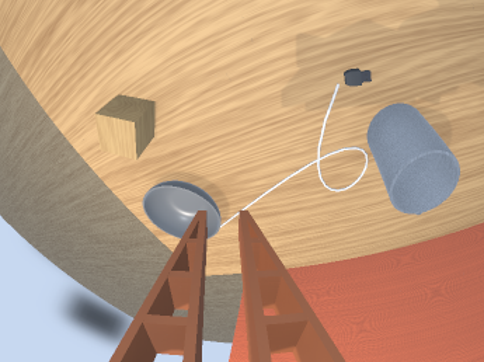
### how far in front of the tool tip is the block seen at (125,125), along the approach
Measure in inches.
5.9 in

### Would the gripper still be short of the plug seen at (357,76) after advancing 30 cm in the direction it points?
No

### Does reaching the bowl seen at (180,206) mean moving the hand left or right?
Left

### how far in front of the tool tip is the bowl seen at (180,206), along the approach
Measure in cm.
24.5 cm

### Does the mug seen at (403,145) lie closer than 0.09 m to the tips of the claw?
No

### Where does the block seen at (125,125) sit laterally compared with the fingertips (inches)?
Left by 4.3 in

